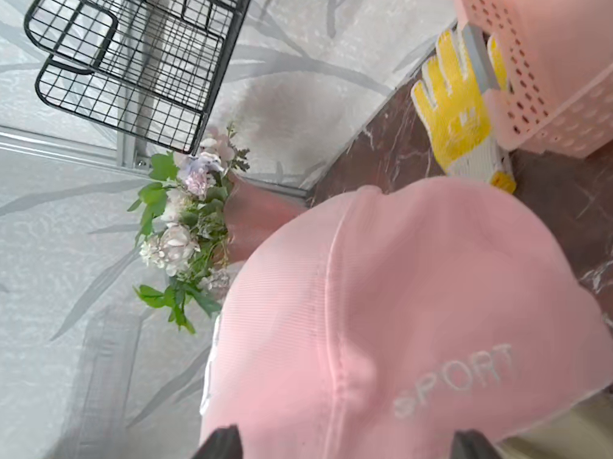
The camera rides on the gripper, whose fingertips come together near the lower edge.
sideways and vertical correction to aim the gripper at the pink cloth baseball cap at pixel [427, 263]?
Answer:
Move 3.0 cm right and 0.4 cm up to align with the pink cloth baseball cap.
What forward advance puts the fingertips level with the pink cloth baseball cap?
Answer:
6.6 cm.
